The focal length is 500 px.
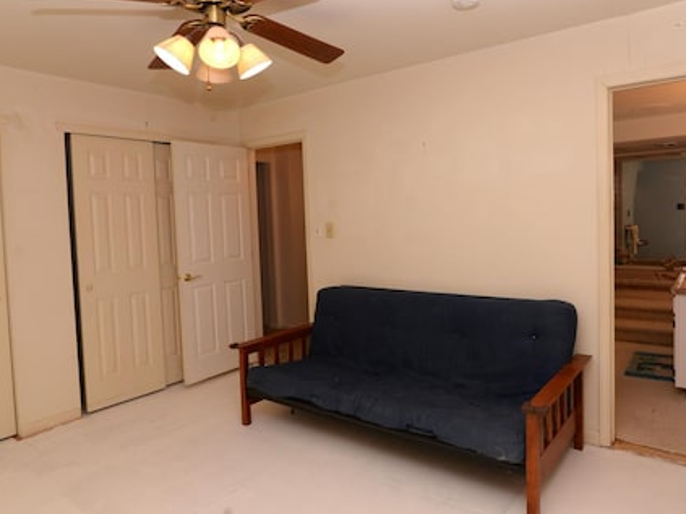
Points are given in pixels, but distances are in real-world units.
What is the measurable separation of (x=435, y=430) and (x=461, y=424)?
5.3 inches

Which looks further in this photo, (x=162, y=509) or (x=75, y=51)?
(x=75, y=51)

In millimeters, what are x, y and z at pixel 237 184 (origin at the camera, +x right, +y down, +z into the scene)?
(-881, -625, 4300)

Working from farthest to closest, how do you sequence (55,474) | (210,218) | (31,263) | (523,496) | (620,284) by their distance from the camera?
(620,284) → (210,218) → (31,263) → (55,474) → (523,496)

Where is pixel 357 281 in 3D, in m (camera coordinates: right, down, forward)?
(0.12, 0.17, 3.66)

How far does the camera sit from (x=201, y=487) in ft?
8.39

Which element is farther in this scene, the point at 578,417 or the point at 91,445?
the point at 91,445

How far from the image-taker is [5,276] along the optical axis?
321 centimetres

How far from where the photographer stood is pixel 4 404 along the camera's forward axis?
325cm

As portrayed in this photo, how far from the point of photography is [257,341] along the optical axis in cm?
329

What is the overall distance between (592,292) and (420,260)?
3.55ft

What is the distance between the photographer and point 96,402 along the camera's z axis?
11.9 feet

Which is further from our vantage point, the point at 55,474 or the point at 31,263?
the point at 31,263

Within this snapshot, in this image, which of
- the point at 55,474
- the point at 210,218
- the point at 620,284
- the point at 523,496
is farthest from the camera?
the point at 620,284

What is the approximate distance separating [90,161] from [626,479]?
12.1 feet

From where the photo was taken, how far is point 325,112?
3.69m

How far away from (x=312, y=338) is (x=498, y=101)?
1.97 m

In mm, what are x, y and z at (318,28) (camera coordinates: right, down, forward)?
(-119, -1167, 2515)

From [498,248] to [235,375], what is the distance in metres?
2.43

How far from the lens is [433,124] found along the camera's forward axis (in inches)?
123

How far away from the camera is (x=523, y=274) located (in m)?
2.84

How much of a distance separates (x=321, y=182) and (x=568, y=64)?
6.20ft

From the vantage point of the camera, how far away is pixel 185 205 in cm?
389
